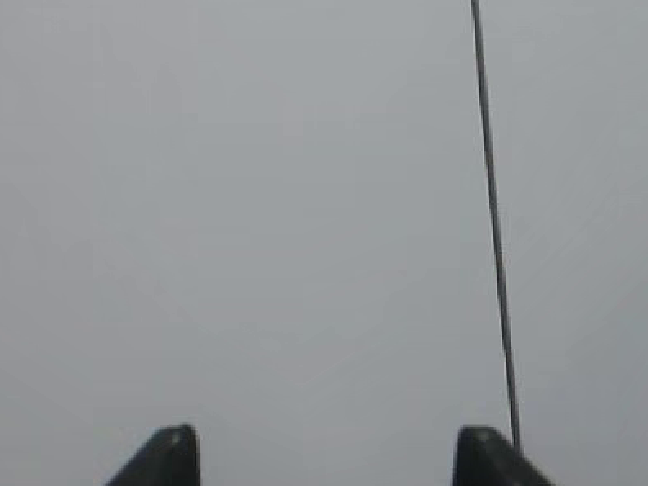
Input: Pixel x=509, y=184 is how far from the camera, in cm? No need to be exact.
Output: 40
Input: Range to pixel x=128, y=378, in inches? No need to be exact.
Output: 15
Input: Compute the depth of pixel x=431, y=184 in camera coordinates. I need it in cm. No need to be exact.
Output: 40
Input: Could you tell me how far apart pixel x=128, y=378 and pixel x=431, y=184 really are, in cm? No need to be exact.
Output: 18
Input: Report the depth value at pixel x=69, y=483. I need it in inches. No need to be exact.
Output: 15
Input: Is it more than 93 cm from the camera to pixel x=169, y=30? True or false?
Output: false
